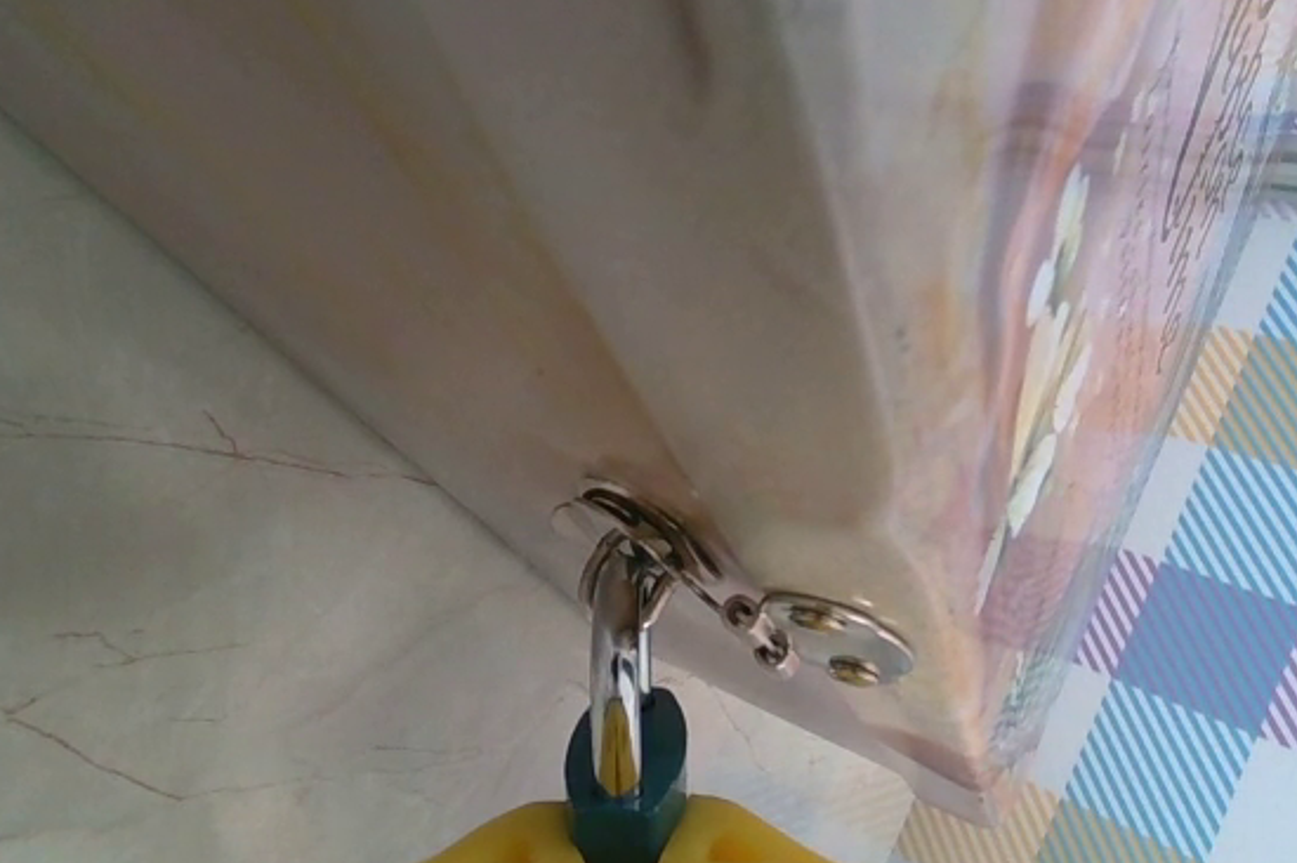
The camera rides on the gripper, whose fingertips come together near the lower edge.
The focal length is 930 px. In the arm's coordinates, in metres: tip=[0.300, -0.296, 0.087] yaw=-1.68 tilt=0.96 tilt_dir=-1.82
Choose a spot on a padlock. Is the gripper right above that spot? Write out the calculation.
Padlock: pixel (623, 774)
Spot straight below the gripper: (219, 619)
Offset right in the picture ≈ -0.003 m
Offset up in the picture ≈ 0.017 m, after correcting for the viewing angle (in raw pixels, the point is below the landing spot)
Picture right, in the arm's axes = (cos(yaw), sin(yaw)) = (cos(-1.68), sin(-1.68)) = (-0.109, -0.994)
Picture up, in the arm's axes = (-sin(yaw), cos(yaw)) = (0.994, -0.109)
Move = offset right × picture right + offset up × picture up = -0.003 × (-0.109, -0.994) + 0.017 × (0.994, -0.109) = (0.017, 0.001) m
New position = tip + move = (0.300, -0.296) + (0.017, 0.001) = (0.317, -0.295) m
Length of the move = √(0.017² + 0.001²) = 0.017 m
Lined up (within 0.02 m)? 0.017 < 0.02, so yes
